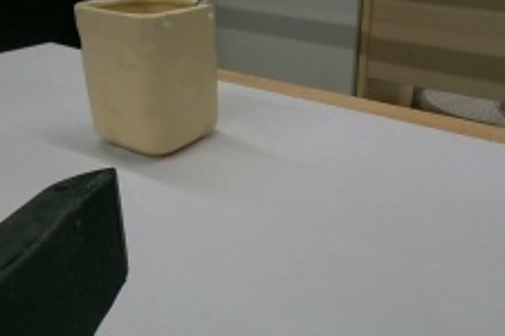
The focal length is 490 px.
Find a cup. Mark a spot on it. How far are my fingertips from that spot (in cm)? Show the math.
Where the fingertips would meet: at (342, 184), depth ≈ 11.2 cm
Cup: at (149, 32), depth ≈ 33.0 cm
Ahead = object depth - fingertip depth = 33.0 - 11.2 = 21.8 cm
Right of the fingertips ≈ -11.4 cm
Down from the fingertips ≈ -9.1 cm
Distance = √(ahead² + right² + down²) = √(21.8² + (-11.4)² + (-9.1)²) = 26.2 cm
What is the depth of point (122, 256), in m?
0.091
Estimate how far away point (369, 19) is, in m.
1.553
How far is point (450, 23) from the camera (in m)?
1.431
